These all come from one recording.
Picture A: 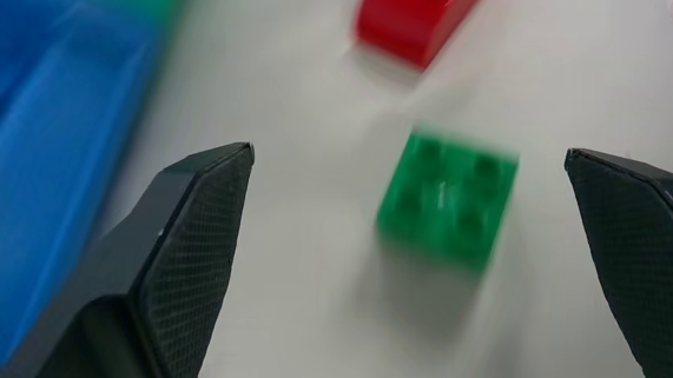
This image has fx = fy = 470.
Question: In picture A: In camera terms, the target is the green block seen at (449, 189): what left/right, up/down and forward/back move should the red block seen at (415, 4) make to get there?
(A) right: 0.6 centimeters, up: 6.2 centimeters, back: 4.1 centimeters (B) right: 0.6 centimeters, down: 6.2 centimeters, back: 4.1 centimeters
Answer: B

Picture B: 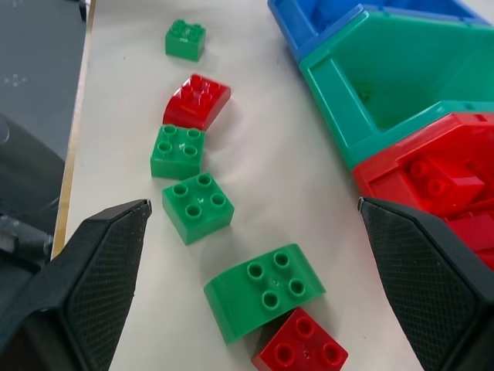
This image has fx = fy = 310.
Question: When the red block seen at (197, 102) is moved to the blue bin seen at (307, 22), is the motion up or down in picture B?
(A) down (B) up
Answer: B

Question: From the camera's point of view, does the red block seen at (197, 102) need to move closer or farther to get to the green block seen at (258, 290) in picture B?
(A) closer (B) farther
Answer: A

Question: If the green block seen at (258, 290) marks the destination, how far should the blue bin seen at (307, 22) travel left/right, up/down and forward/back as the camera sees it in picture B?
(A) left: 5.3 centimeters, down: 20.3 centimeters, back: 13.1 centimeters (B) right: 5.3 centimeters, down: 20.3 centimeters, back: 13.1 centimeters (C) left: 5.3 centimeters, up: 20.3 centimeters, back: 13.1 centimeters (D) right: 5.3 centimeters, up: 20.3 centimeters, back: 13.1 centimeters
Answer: A

